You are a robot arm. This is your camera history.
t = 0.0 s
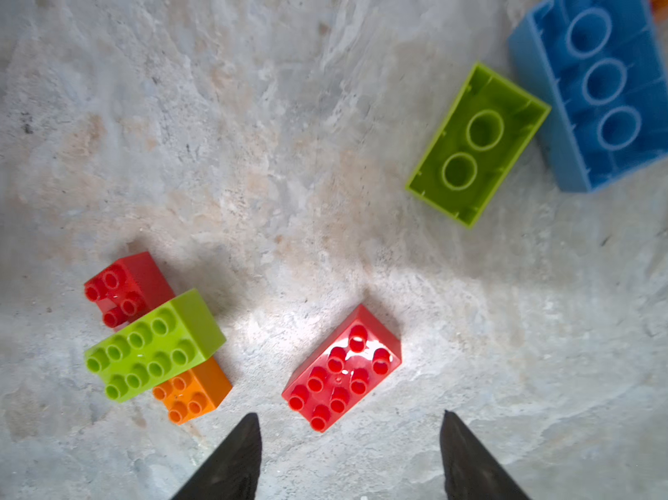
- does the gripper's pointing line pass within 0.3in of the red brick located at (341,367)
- No
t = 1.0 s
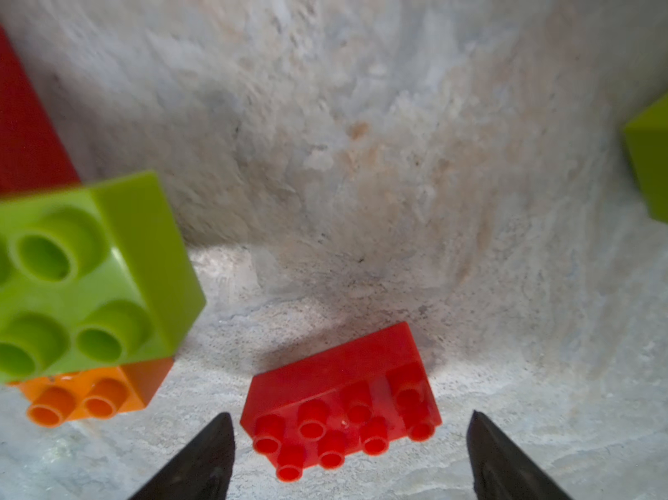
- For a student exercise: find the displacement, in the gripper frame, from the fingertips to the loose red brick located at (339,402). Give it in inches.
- Left: 0.1in; up: 0.4in; forward: 0.0in
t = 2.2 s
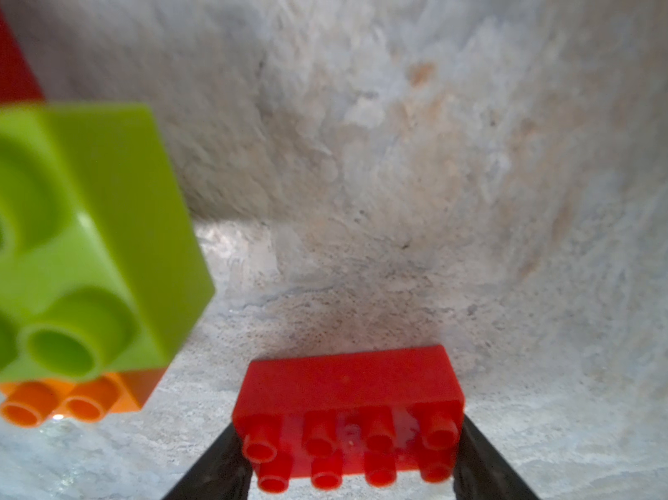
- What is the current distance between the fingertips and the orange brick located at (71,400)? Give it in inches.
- About 2.9in
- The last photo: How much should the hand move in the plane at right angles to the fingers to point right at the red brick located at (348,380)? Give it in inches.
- Right: 0.0in; up: 0.9in
